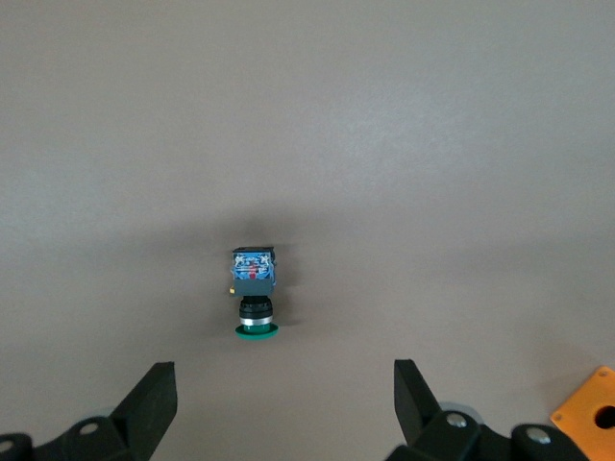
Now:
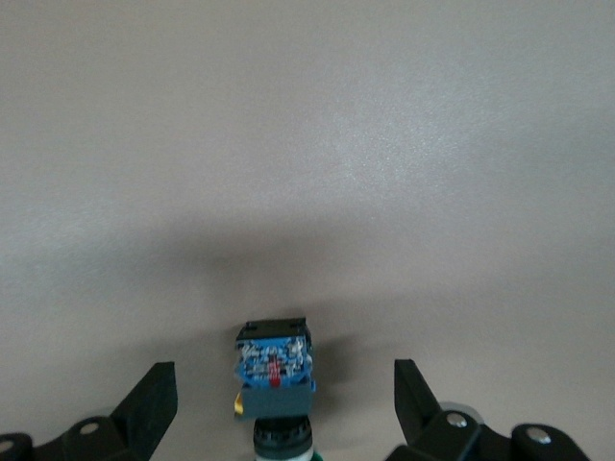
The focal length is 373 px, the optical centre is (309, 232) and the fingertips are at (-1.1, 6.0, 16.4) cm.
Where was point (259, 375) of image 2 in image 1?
[244, 271]
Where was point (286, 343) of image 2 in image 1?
[259, 255]
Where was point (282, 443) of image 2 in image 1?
[254, 310]
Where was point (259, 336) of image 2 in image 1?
[245, 251]
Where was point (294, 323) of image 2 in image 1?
[266, 247]
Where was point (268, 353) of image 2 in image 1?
[249, 260]
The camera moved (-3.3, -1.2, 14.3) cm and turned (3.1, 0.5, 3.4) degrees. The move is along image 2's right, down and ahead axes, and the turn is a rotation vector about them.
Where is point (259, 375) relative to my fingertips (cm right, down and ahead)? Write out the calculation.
In image 1: (244, 271)
Lens distortion: small
Corrected for the turn = (244, 271) rotated by (-3.1, -0.5, -3.4) degrees = (243, 296)
Parallax in y = 296 - 375 = -79 px
Pixels from centre = 296 - 232 = 64 px
Depth = (focal length × move down - pixels from centre × move ahead) / parallax = (373 × (-1.2) - 64 × 14.3) / (-79) = (-447.6 - 915.2) / (-79) = -1362.8 / (-79) = 17.3 cm
Right of the camera = (x - centre x) × depth / focal length = (259 - 309) × 17.3 / 373 = -2.3 cm
Down from the camera = (y - centre y) × depth / focal length = (375 - 232) × 17.3 / 373 = 6.6 cm
From the fingertips = (right, down, depth) - fingertips = (-2.3, 6.6, 17.3) - (-1.1, 6.0, 16.4) = (-1.2, 0.6, 0.9) cm
Between the fingers? maybe
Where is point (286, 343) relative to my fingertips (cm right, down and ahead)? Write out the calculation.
In image 1: (259, 255)
Lens distortion: small
Corrected for the turn = (259, 255) rotated by (-3.1, -0.5, -3.4) degrees = (257, 278)
Parallax in y = 278 - 343 = -65 px
Pixels from centre = 278 - 232 = 46 px
Depth = (focal length × move down - pixels from centre × move ahead) / parallax = (373 × (-1.2) - 46 × 14.3) / (-65) = (-447.6 - 657.8) / (-65) = -1105.4 / (-65) = 17.0 cm
Right of the camera = (x - centre x) × depth / focal length = (286 - 309) × 17.0 / 373 = -1.0 cm
Down from the camera = (y - centre y) × depth / focal length = (343 - 232) × 17.0 / 373 = 5.1 cm
From the fingertips = (right, down, depth) - fingertips = (-1.0, 5.1, 17.0) - (-1.1, 6.0, 16.4) = (0.1, -0.9, 0.6) cm
Between the fingers? maybe
